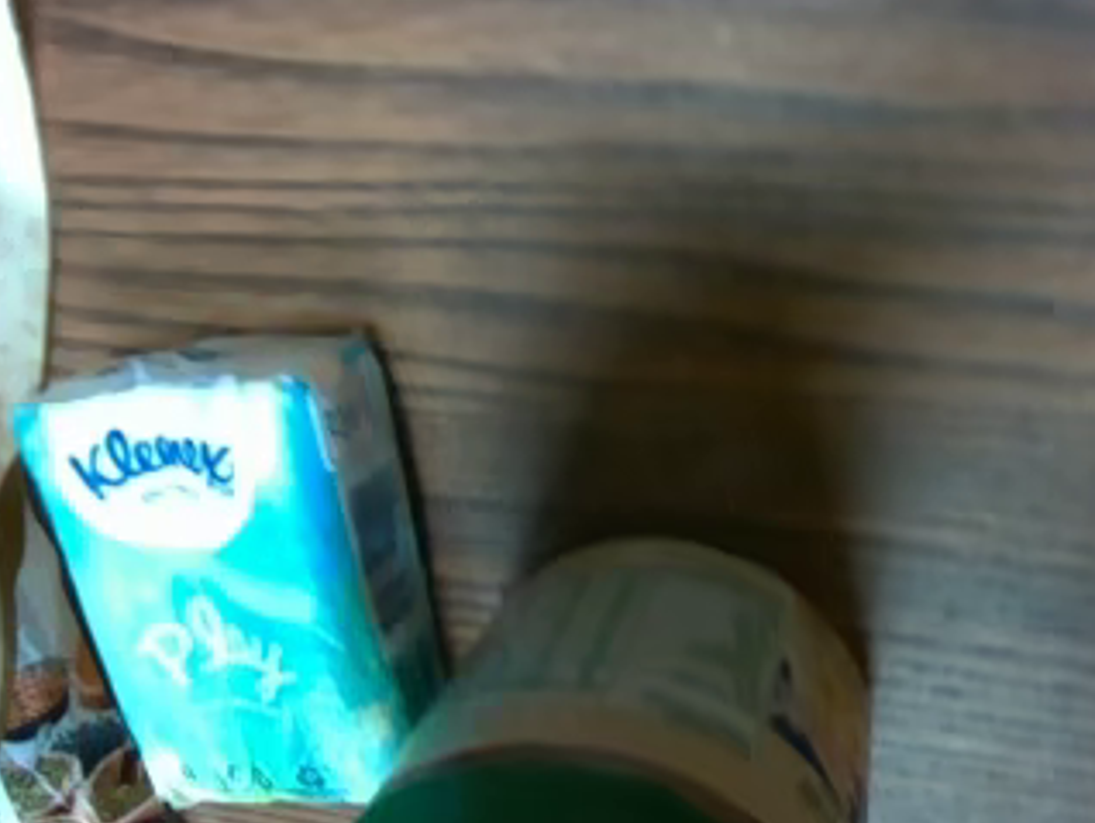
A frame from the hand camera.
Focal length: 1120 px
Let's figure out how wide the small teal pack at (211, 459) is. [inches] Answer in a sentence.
The breadth of the small teal pack at (211, 459) is about 2.1 inches.
